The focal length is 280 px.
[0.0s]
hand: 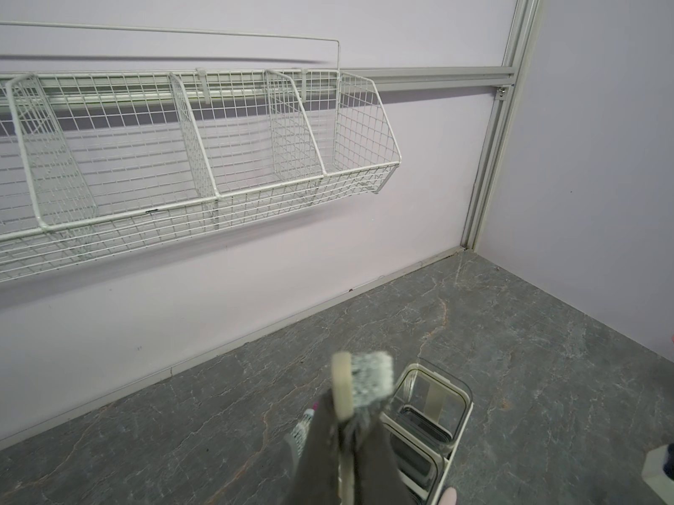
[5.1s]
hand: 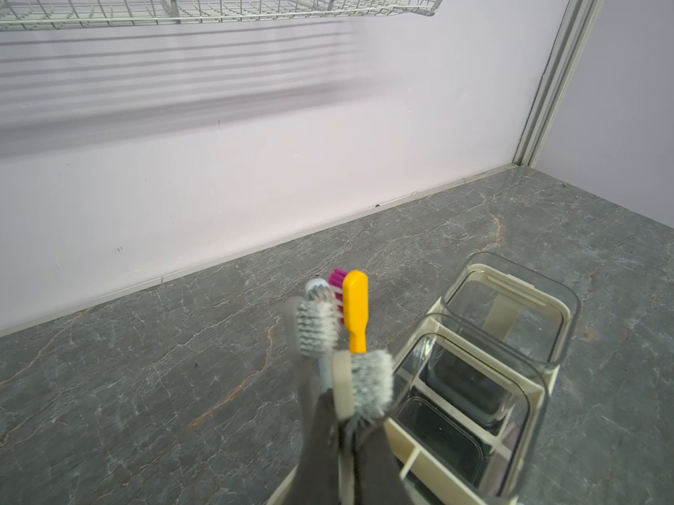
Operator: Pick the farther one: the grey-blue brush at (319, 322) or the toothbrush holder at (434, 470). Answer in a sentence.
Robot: The toothbrush holder is farther.
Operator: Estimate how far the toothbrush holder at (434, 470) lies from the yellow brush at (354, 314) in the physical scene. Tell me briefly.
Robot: ~3.2 inches
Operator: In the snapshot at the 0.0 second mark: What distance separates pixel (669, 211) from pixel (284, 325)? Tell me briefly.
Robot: Close to 27.4 inches.
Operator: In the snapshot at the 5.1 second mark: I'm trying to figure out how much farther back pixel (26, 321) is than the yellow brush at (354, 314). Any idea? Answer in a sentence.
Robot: Pixel (26, 321) is farther by 9.0 inches.
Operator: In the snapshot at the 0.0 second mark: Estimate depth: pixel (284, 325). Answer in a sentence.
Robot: Its depth is about 21.4 inches.
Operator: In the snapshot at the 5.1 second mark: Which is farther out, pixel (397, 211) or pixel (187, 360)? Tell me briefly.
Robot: Looks like pixel (397, 211).
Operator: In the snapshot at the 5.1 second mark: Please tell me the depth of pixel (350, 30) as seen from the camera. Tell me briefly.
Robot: Around 14.3 inches.
